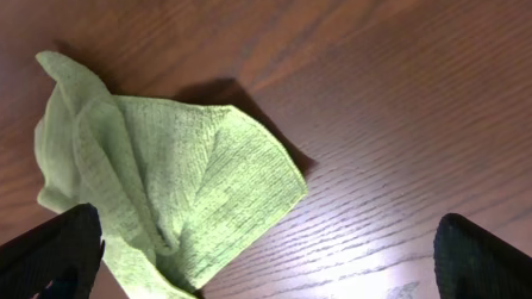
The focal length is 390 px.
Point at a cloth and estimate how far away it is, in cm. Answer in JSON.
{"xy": [183, 172], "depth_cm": 29.8}
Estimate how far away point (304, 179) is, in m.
0.30
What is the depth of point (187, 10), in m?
0.30
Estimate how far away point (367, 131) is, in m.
0.27
